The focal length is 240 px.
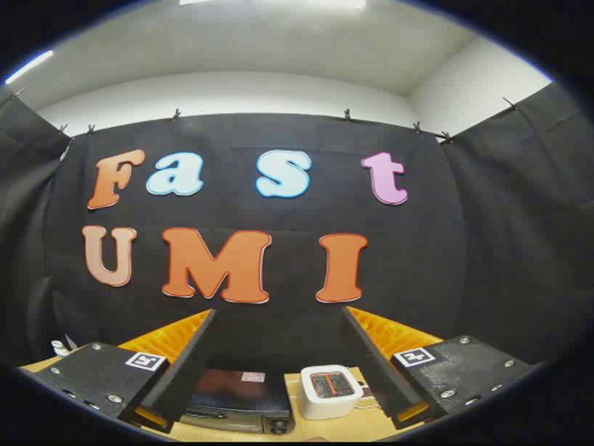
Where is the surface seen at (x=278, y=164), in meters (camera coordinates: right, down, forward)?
(-0.071, -0.266, 0.921)

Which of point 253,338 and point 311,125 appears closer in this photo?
point 253,338

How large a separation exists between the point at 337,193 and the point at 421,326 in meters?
0.753

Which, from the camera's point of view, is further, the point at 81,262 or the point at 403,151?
the point at 403,151

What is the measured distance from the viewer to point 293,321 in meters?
0.773

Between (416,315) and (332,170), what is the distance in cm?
78.2

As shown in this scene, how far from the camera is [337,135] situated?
3.315 ft

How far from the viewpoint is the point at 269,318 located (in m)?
0.765

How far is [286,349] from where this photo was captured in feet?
2.430

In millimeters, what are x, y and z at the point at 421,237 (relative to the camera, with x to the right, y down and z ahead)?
(544, 68, 937)

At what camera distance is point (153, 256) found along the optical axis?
766 millimetres

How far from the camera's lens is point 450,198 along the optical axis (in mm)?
1022

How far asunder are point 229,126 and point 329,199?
57.8cm

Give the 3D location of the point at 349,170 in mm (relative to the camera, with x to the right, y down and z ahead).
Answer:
(224, -256, 964)

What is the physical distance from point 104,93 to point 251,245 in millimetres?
2559

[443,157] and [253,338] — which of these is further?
[443,157]

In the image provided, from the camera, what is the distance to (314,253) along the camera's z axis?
0.847 metres

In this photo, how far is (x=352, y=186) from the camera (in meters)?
0.944

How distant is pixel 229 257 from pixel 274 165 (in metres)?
0.443

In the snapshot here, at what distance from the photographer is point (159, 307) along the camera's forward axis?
0.722 m

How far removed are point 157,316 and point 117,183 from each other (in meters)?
0.676
